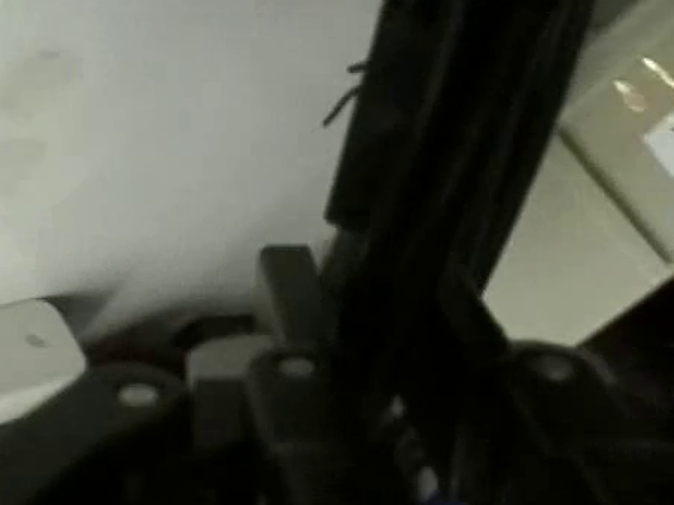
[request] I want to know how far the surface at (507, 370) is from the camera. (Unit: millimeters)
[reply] It's roughly 134 mm from the lens.
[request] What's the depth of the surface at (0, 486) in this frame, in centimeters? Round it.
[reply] I'd estimate 10 cm.
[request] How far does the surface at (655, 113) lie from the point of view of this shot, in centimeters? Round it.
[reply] That's 26 cm.
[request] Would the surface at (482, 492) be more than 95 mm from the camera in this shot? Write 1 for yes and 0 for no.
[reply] 1
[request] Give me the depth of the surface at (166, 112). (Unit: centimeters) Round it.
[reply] 25 cm from the camera.
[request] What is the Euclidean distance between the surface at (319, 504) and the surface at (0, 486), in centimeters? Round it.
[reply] Around 3 cm.
